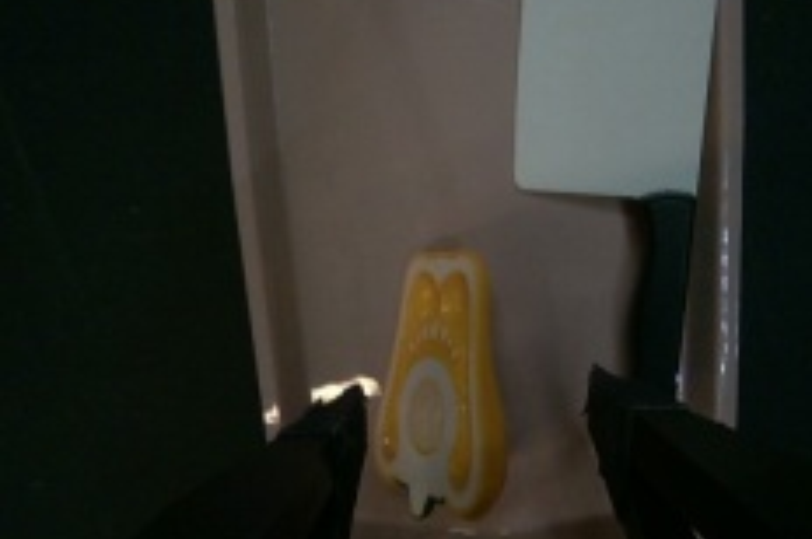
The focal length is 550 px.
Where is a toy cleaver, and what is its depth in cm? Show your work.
Pixel: (624, 50)
Edge pixels: (516, 125), (697, 143)
Size in the image = sqrt((697 - 516)^2 + (143 - 125)^2) = 182 px
Real size ≈ 5.7 cm
Depth = focal length * real size / size in the image = 550 * 5.7 / 182 = 17.2 cm
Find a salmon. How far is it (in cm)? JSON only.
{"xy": [439, 418], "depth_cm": 17.5}
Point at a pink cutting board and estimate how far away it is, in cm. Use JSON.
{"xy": [334, 208], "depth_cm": 20.0}
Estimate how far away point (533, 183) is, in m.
0.186
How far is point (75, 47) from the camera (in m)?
0.216
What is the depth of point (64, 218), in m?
0.224
